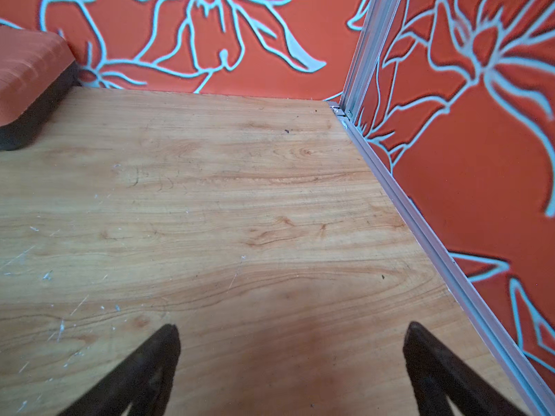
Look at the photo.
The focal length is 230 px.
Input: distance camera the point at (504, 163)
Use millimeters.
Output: 231 millimeters
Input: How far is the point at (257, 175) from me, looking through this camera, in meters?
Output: 0.291 meters
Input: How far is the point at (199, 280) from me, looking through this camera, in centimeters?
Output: 19.7 centimeters
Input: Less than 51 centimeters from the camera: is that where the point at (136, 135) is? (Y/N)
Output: Y
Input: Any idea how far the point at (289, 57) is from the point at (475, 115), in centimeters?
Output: 31.6 centimeters
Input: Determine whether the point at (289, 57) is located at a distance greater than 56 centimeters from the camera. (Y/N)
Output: N
